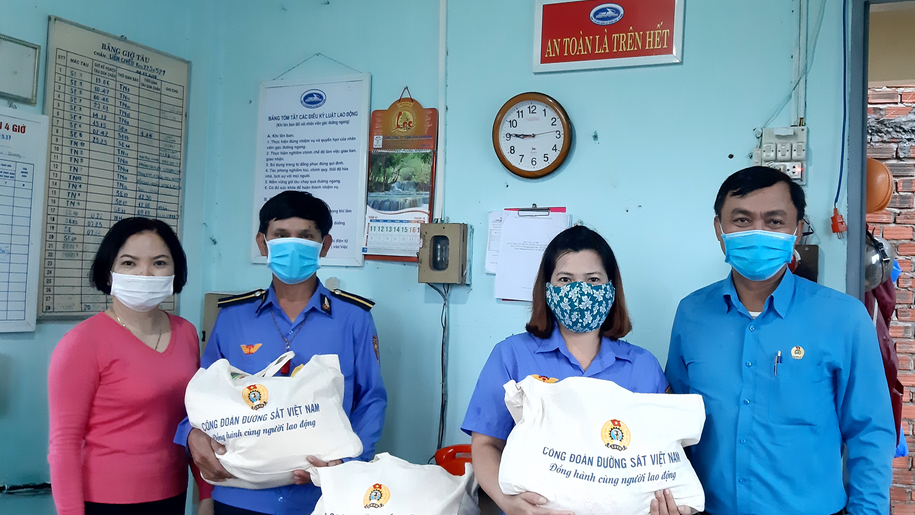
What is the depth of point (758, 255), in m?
1.57
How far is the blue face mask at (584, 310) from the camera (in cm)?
181.0
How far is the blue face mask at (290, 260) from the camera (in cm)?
201.0
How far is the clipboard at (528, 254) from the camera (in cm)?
272.3
